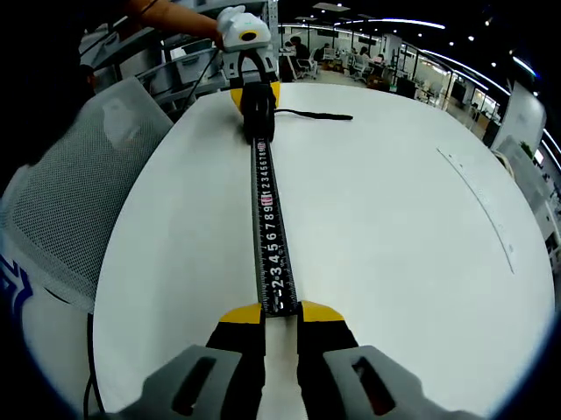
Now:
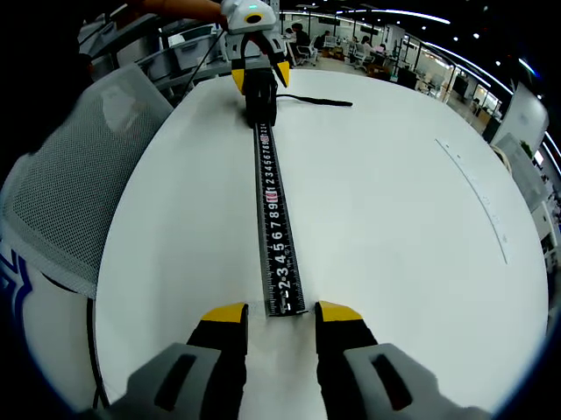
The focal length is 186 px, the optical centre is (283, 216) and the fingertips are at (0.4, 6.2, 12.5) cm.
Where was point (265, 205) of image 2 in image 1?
[260, 208]
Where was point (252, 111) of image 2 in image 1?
[249, 126]
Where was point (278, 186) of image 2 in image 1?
[273, 190]
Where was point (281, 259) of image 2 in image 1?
[275, 259]
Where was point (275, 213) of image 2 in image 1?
[270, 216]
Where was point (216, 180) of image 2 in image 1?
[213, 196]
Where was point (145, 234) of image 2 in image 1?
[144, 248]
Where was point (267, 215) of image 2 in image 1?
[262, 218]
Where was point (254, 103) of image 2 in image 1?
[252, 118]
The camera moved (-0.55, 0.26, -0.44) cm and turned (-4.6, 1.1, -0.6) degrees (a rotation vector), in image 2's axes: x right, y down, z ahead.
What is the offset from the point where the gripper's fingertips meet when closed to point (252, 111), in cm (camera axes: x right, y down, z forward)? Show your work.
Same point in image 1: (249, 126)
Lens distortion: too large to triangulate
Estimated depth ≈ 23.0 cm
Right of the camera ≈ -4.5 cm
Down from the camera ≈ -14.9 cm
Offset = (right, down, depth) - fingertips = (-4.5, -14.9, 23.0) - (0.4, 6.2, 12.5) = (-4.9, -21.1, 10.5) cm
Between the fingers? no
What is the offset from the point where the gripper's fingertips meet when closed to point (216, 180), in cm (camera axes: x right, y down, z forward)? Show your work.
Same point in image 1: (213, 196)
Lens distortion: small
Corrected for the turn = (213, 196) rotated by (4.6, -1.1, 0.6) degrees = (208, 180)
Disparity in x = 208 - 216 = -8 px, too small to triangulate
Estimated depth ≈ 19.2 cm
Right of the camera ≈ -7.4 cm
Down from the camera ≈ -3.9 cm
Offset = (right, down, depth) - fingertips = (-7.4, -3.9, 19.2) - (0.4, 6.2, 12.5) = (-7.8, -10.1, 6.7) cm
Between the fingers? no
